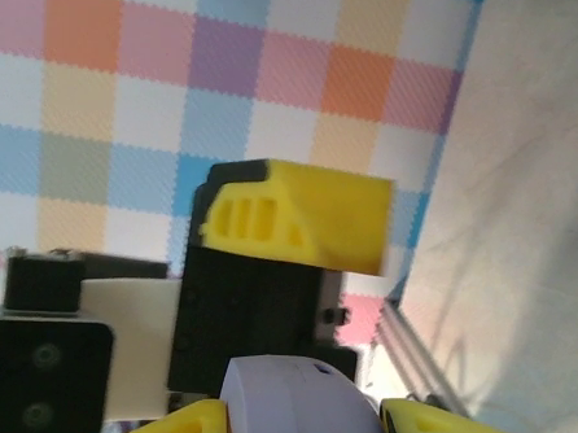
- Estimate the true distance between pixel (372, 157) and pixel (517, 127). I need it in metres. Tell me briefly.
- Around 0.240 metres.
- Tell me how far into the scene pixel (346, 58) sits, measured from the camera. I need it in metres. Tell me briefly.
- It's 0.676 metres away.
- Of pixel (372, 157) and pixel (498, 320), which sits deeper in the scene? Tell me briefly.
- That's pixel (372, 157).
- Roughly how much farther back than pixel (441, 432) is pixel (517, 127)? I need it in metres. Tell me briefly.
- Looks like 0.432 metres.
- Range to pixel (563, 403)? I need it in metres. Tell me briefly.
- The depth is 0.387 metres.
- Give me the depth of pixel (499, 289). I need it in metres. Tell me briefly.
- I'd say 0.494 metres.
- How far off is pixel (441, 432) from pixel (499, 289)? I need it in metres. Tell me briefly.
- Roughly 0.459 metres in a straight line.
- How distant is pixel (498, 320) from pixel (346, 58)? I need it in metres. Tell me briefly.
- Straight line: 0.383 metres.
